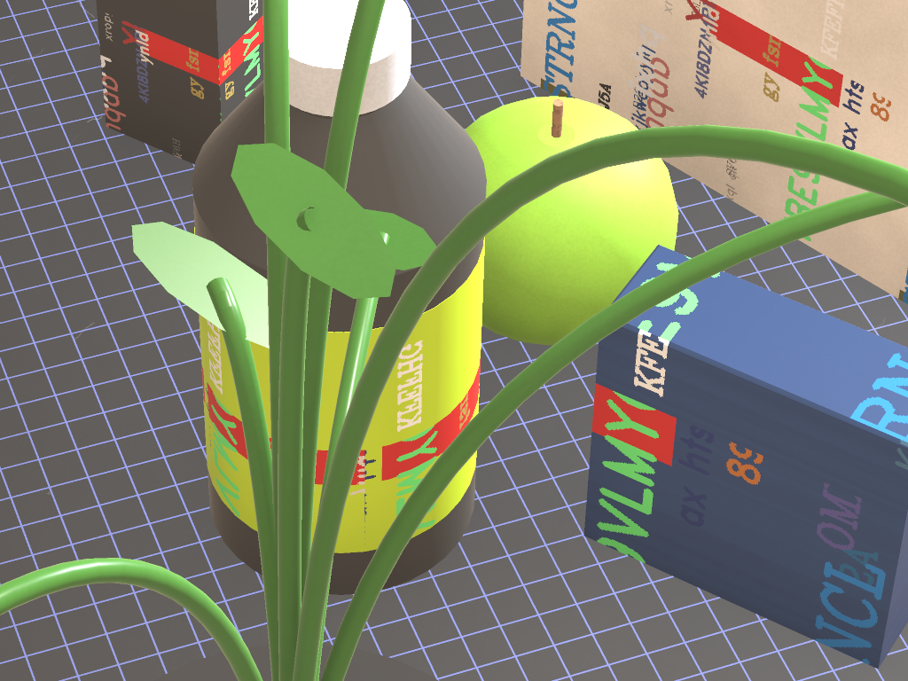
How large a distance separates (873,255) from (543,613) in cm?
13.8

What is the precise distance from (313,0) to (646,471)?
139 mm

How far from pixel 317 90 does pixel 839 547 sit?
15.9 centimetres

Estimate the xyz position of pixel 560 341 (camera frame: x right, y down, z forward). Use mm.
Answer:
(17, 0, 508)

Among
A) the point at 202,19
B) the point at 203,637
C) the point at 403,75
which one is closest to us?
the point at 403,75

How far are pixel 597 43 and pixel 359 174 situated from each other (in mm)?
188

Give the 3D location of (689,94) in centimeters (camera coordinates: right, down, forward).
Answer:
(6.1, -6.3, 81.5)

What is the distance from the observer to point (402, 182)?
660mm

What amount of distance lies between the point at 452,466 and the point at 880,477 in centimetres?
18.3

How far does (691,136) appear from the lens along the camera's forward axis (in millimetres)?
392

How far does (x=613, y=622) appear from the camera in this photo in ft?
2.393

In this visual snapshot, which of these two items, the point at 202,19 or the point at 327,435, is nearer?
the point at 327,435

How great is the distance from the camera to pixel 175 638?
2.373 ft

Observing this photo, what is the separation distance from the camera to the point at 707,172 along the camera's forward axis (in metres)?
0.827

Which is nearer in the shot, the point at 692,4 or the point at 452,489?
the point at 452,489

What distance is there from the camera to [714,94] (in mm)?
808

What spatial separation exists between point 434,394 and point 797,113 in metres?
0.147

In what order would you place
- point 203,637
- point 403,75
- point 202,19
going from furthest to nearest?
point 202,19, point 203,637, point 403,75

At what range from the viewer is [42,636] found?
0.723 metres

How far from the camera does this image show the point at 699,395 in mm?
693

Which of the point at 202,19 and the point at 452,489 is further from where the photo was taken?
the point at 202,19

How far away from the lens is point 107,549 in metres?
0.742

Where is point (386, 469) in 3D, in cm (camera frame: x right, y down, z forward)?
(-1.5, 2.9, 70.5)
